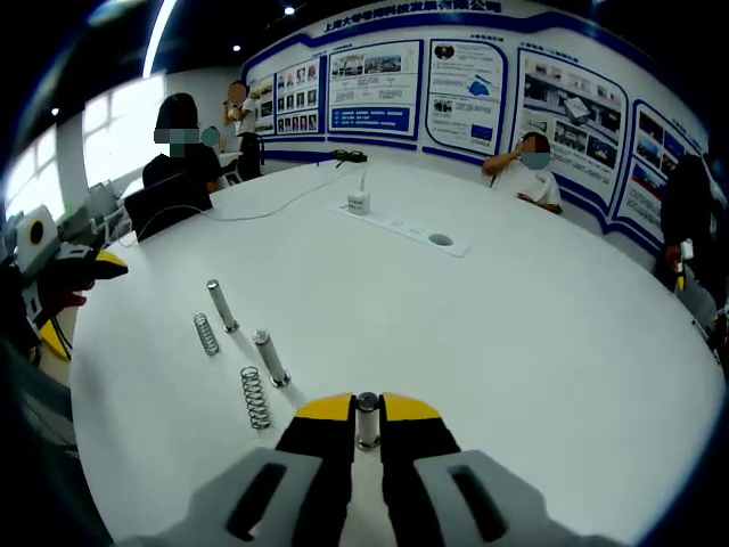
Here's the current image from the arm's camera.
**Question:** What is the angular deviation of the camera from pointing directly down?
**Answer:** approx. 54 deg

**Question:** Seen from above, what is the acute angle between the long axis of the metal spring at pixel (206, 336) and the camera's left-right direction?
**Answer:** approx. 46 deg

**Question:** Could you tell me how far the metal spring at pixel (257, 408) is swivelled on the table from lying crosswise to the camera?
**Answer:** approx. 65 deg

